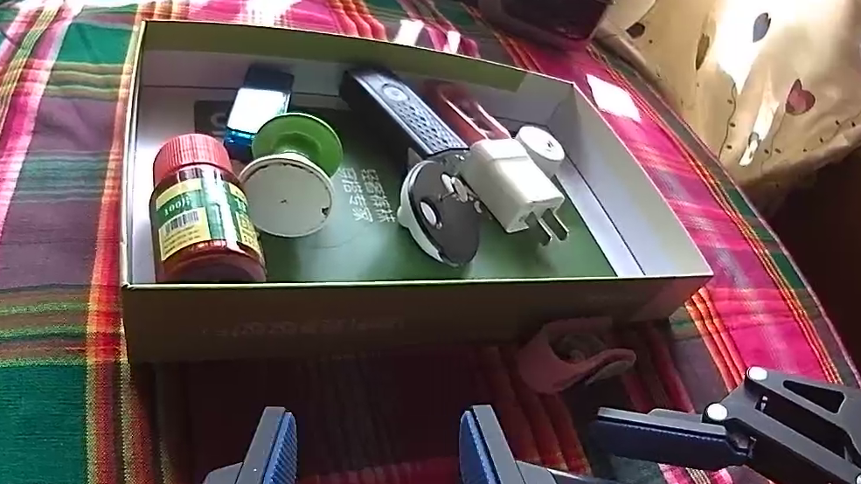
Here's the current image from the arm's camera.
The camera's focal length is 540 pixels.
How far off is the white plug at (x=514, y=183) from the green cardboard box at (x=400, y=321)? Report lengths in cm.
10.0 cm

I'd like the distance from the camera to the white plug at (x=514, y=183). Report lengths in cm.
22.5 cm

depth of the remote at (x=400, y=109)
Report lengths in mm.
228 mm

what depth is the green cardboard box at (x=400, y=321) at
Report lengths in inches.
6.3 in

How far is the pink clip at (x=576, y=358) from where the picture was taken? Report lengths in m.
0.181 m

